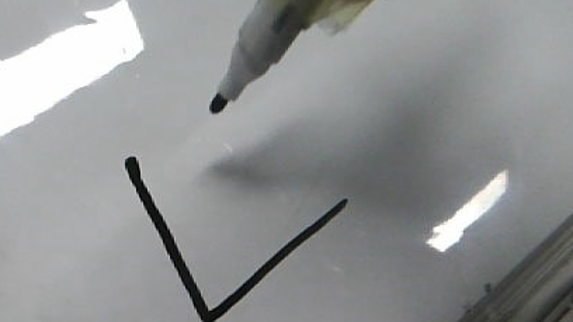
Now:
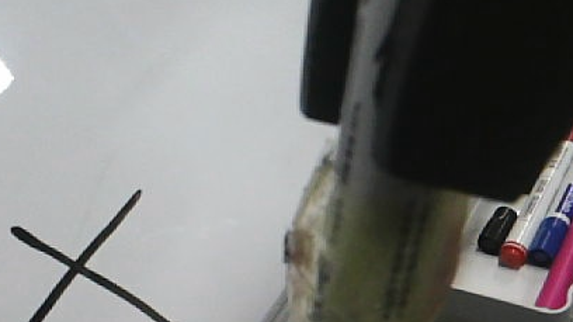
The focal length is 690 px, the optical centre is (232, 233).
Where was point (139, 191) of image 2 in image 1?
[346, 200]
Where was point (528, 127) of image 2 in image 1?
moved
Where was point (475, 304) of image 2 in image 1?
out of view
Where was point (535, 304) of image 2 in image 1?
out of view
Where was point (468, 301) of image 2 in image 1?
out of view
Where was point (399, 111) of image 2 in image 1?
moved
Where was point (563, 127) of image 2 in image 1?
moved
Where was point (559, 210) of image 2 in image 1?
out of view
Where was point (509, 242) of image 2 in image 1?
out of view
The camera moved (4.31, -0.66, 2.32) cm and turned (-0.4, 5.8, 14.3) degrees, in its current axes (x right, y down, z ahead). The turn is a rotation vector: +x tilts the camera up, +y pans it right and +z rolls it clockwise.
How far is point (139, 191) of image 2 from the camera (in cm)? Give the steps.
In image 1: (346, 200)
Lens distortion: small
With the camera's turn undone = (346, 200) rotated by (0.4, -5.8, -14.3) degrees = (264, 177)
Shift in x = 264 - 139 = 125 px
Pixels from centre = 264 - 232 = 32 px
Depth = (focal length · move right - pixels from centre · move ahead) / shift = (690 · 4.31 - 32 · 2.32) / 125 = (2973.9 - 74.24) / 125 = 2899.66 / 125 = 23.2 cm
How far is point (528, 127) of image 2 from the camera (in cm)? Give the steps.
In image 1: it moved, so can't triangulate
Depth ≈ 8.2 cm
